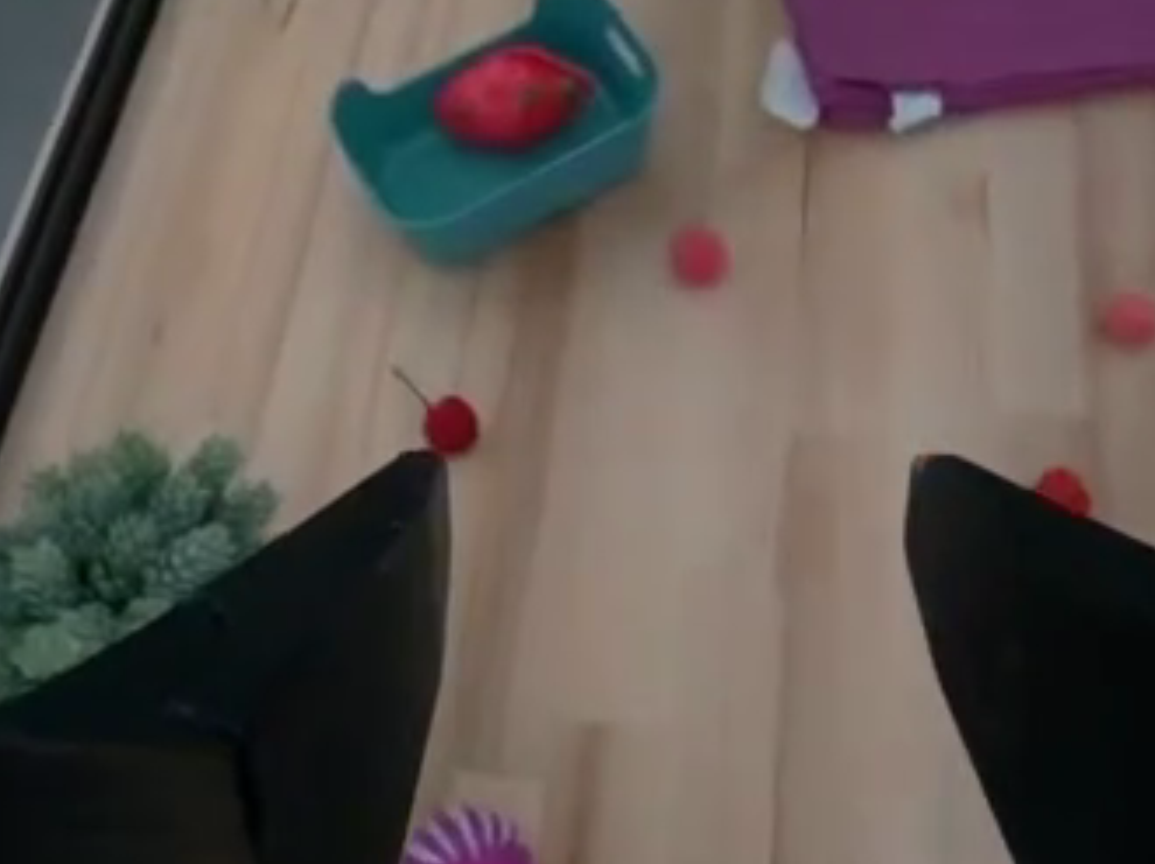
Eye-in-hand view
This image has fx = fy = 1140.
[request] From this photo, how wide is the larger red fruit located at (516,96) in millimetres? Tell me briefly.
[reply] Close to 54 mm.
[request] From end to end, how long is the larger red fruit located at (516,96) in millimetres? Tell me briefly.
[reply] About 76 mm.
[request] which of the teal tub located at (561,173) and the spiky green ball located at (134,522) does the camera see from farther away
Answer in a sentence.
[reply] The teal tub is the farther one.
